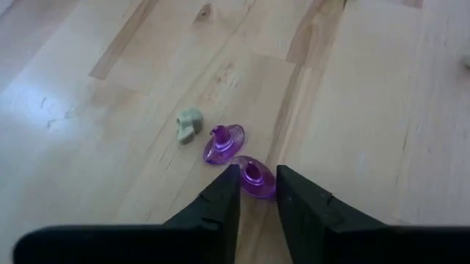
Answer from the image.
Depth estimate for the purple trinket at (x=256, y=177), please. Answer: approximately 10.8 centimetres
